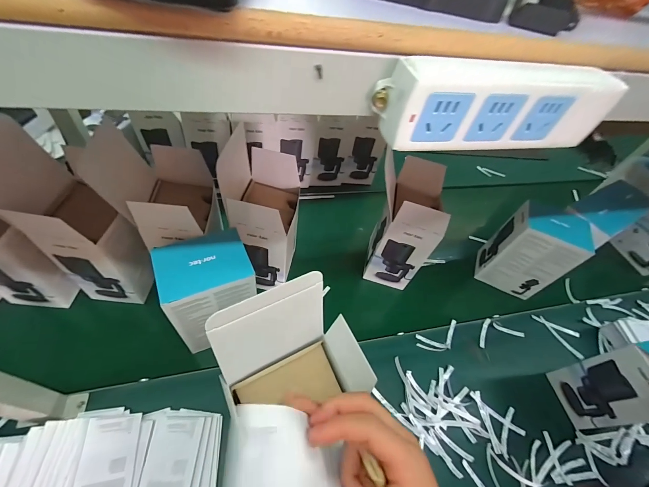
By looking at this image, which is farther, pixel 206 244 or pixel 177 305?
pixel 206 244

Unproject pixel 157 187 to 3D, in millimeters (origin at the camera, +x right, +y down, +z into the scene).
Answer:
(-339, -113, 586)

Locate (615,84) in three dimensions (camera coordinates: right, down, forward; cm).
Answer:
(20.3, -11.1, 20.1)

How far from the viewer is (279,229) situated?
540 mm

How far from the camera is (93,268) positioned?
55.0 centimetres

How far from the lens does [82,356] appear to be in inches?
31.48

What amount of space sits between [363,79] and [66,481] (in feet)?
2.22

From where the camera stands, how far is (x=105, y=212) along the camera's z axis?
1.894 feet

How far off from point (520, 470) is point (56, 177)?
101.8cm

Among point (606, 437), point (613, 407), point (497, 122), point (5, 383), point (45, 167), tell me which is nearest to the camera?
point (497, 122)

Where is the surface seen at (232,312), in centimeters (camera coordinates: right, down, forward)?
(-10.1, 7.6, 31.6)

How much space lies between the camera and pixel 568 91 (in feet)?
0.65

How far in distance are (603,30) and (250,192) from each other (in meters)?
0.60

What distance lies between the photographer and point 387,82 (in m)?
0.19

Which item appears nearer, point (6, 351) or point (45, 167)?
point (45, 167)

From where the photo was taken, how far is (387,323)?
1091 mm

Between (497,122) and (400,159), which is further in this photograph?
(400,159)

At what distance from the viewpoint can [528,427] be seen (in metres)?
0.61

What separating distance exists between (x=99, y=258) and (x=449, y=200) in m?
1.90

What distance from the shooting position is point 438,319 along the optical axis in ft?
3.36

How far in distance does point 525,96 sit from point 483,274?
0.74 m

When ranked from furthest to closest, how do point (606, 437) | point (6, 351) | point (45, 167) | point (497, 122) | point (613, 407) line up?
point (6, 351) > point (606, 437) > point (613, 407) > point (45, 167) > point (497, 122)

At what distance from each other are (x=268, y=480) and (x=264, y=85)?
25.9 cm
